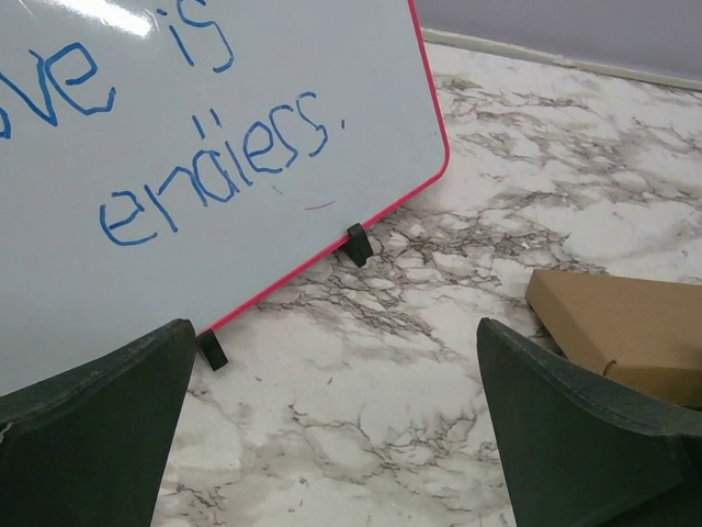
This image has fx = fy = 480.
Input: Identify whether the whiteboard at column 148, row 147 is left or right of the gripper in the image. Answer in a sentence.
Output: In the photo, the whiteboard is found to the left of the gripper.
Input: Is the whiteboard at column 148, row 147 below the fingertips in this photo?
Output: No.
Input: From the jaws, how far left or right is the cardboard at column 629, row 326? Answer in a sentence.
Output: The off-center distance of the cardboard from the gripper centerline is 0.217 m to the right.
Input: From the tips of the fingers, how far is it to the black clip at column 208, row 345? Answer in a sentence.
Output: From the end effector fingertips to the black clip at column 208, row 345 it is 0.223 m.
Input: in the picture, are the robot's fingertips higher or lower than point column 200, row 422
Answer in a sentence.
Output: The robot's fingertips are higher in the picture.
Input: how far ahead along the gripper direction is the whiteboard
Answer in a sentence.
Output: Measured along the approach axis, the fingertips are short of the whiteboard by 0.174 m.
